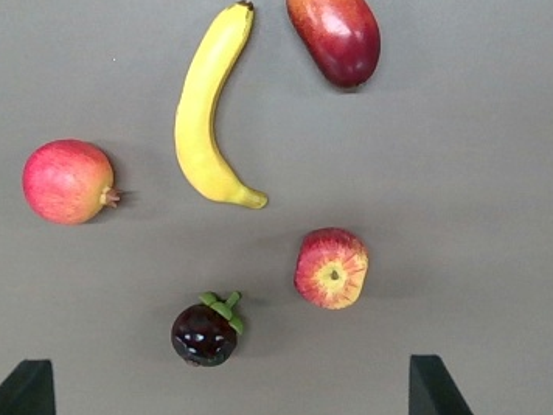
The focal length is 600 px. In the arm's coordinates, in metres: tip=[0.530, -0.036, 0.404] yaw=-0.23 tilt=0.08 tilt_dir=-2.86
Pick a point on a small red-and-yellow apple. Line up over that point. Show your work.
Small red-and-yellow apple: pixel (331, 268)
Where the gripper would land: (292, 154)
Gap right in the picture ≈ 0.034 m
Gap up in the picture ≈ -0.090 m
Picture right, in the arm's axes = (cos(yaw), sin(yaw)) = (cos(-0.23), sin(-0.23)) = (0.974, -0.228)
Picture up, in the arm's axes = (-sin(yaw), cos(yaw)) = (0.228, 0.974)
Move = gap right * picture right + gap up * picture up = 0.034 * (0.974, -0.228) + (-0.090) * (0.228, 0.974) = (0.013, -0.095) m
Goal = tip + move = (0.530, -0.036) + (0.013, -0.095) = (0.543, -0.131) m
Distance to move = sqrt(0.013^2 + (-0.095)^2) = 0.096 m
Lined up to begin with (within 0.02 m)? 0.096 >= 0.02, so no
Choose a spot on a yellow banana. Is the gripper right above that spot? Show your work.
Yellow banana: pixel (210, 111)
Where the gripper would land: (292, 154)
Gap right in the picture ≈ -0.072 m
Gap up in the picture ≈ 0.045 m
Picture right, in the arm's axes = (cos(yaw), sin(yaw)) = (cos(-0.23), sin(-0.23)) = (0.974, -0.228)
Picture up, in the arm's axes = (-sin(yaw), cos(yaw)) = (0.228, 0.974)
Move = gap right * picture right + gap up * picture up = -0.072 * (0.974, -0.228) + 0.045 * (0.228, 0.974) = (-0.060, 0.060) m
Goal = tip + move = (0.530, -0.036) + (-0.060, 0.060) = (0.470, 0.024) m
Distance to move = sqrt((-0.060)^2 + 0.060^2) = 0.085 m
Lined up (within 0.02 m)? 0.085 >= 0.02, so no
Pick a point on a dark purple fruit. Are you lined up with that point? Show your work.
Dark purple fruit: pixel (205, 331)
Where the gripper would land: (292, 154)
Gap right in the picture ≈ -0.078 m
Gap up in the picture ≈ -0.153 m
Picture right, in the arm's axes = (cos(yaw), sin(yaw)) = (cos(-0.23), sin(-0.23)) = (0.974, -0.228)
Picture up, in the arm's axes = (-sin(yaw), cos(yaw)) = (0.228, 0.974)
Move = gap right * picture right + gap up * picture up = -0.078 * (0.974, -0.228) + (-0.153) * (0.228, 0.974) = (-0.111, -0.131) m
Goal = tip + move = (0.530, -0.036) + (-0.111, -0.131) = (0.419, -0.167) m
Distance to move = sqrt((-0.111)^2 + (-0.131)^2) = 0.172 m
Lined up (within 0.02 m)? 0.172 >= 0.02, so no
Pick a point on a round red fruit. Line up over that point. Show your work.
Round red fruit: pixel (69, 181)
Where the gripper would land: (292, 154)
Gap right in the picture ≈ -0.192 m
Gap up in the picture ≈ -0.011 m
Picture right, in the arm's axes = (cos(yaw), sin(yaw)) = (cos(-0.23), sin(-0.23)) = (0.974, -0.228)
Picture up, in the arm's axes = (-sin(yaw), cos(yaw)) = (0.228, 0.974)
Move = gap right * picture right + gap up * picture up = -0.192 * (0.974, -0.228) + (-0.011) * (0.228, 0.974) = (-0.190, 0.033) m
Goal = tip + move = (0.530, -0.036) + (-0.190, 0.033) = (0.340, -0.003) m
Distance to move = sqrt((-0.190)^2 + 0.033^2) = 0.193 m
Lined up to begin with (within 0.02 m)? 0.193 >= 0.02, so no
